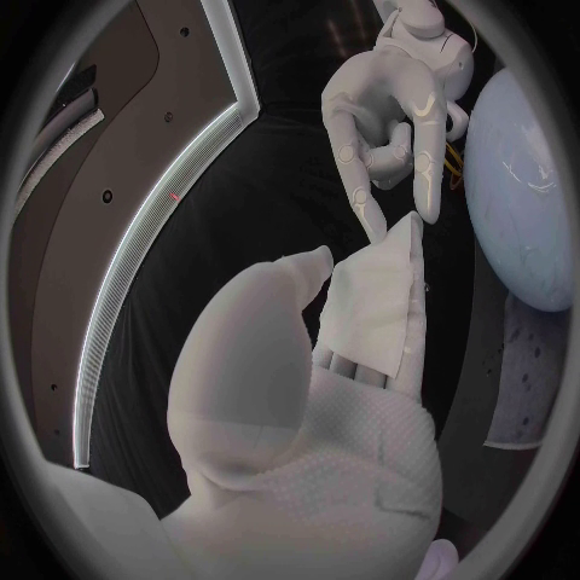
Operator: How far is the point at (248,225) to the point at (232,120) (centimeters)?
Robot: approximately 98.1 cm
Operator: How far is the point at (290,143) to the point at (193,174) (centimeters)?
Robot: approximately 76.4 cm
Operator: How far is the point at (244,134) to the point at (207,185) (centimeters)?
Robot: approximately 49.8 cm
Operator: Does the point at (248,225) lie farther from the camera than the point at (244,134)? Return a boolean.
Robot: false
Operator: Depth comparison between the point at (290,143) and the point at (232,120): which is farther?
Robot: the point at (232,120)
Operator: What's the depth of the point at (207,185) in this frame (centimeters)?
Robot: approximately 100.2 cm
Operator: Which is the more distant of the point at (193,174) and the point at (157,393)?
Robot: the point at (193,174)
